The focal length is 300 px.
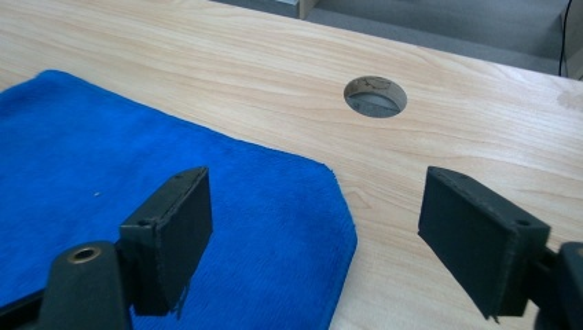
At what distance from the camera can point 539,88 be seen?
243 mm

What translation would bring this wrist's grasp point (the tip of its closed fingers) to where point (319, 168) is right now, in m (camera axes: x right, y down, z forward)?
(0.008, -0.004, 0.068)

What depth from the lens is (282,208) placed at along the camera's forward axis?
0.175 metres

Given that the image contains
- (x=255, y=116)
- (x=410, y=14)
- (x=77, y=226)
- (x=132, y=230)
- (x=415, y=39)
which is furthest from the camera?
(x=410, y=14)

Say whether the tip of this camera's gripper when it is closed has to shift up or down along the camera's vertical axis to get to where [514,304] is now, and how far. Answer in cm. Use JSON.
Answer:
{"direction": "down", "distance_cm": 2.6}

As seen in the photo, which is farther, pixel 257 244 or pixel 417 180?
pixel 417 180

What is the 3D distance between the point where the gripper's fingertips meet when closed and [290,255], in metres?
0.064

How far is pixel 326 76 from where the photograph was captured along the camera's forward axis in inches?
10.03

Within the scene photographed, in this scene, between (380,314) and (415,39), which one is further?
(415,39)

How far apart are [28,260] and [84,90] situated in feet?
0.451

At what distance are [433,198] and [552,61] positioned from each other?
1564 millimetres

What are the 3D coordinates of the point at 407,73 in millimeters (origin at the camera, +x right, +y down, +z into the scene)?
(100, -78, 256)

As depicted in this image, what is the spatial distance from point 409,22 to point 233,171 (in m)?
1.483

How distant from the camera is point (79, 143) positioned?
21.0cm

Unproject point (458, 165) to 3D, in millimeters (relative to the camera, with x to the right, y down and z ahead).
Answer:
(112, 1, 199)

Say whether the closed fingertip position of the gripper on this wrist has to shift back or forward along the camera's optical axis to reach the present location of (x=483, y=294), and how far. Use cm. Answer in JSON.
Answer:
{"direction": "back", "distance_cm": 4.0}

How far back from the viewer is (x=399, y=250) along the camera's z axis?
165 millimetres

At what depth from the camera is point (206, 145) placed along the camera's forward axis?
0.676 feet

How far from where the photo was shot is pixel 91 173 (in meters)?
0.194

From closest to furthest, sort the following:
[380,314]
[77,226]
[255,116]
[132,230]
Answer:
[132,230] < [380,314] < [77,226] < [255,116]

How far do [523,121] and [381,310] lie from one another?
18.1 cm

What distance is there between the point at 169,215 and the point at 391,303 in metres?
0.126

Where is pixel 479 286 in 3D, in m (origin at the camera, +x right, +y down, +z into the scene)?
(0.047, 0.030, 0.074)

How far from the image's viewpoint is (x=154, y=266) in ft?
0.213

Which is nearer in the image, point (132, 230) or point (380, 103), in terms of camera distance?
point (132, 230)

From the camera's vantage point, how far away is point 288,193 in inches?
7.02

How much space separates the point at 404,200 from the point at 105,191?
18.6 centimetres
